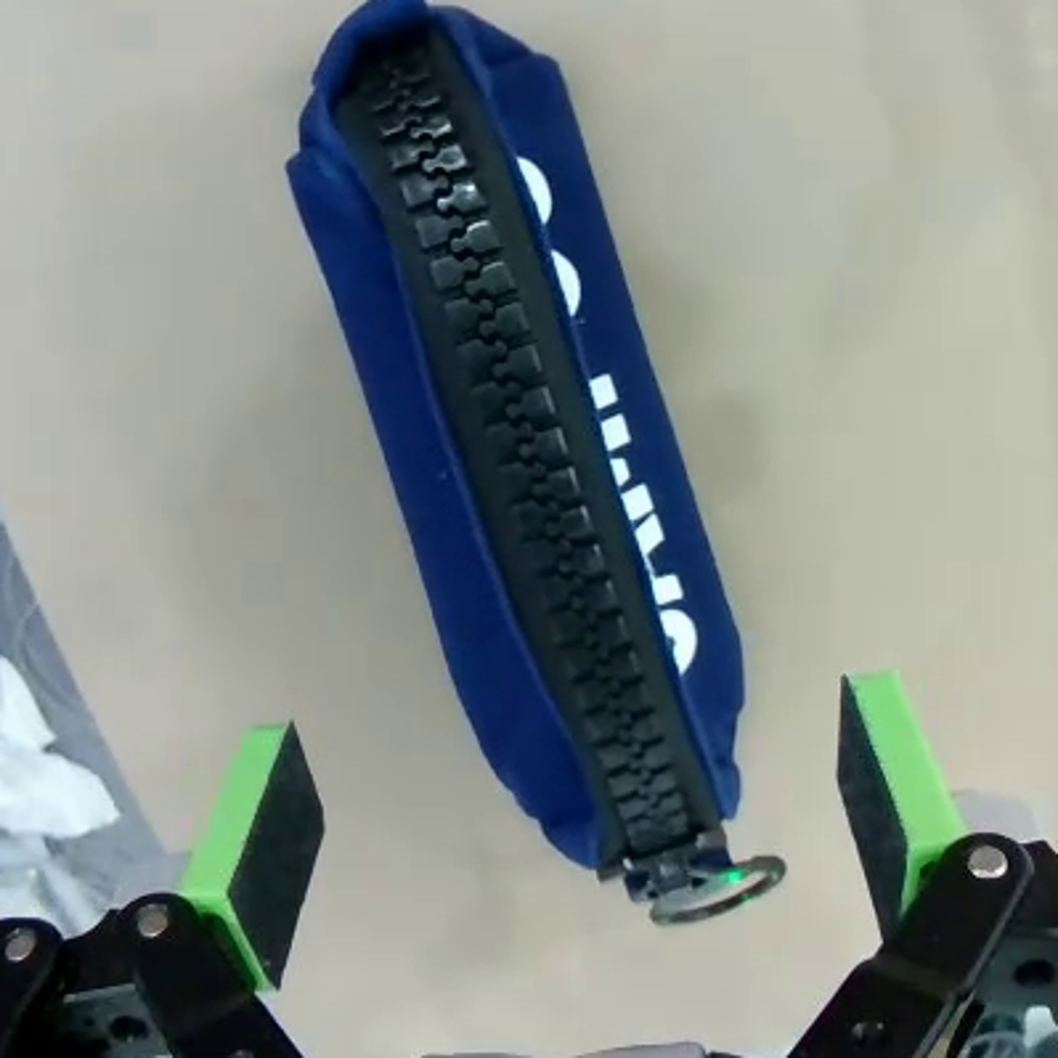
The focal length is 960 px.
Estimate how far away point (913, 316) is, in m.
0.264
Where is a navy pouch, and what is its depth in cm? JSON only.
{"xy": [438, 171], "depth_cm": 17.2}
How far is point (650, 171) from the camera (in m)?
0.255
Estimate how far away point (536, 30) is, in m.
0.245
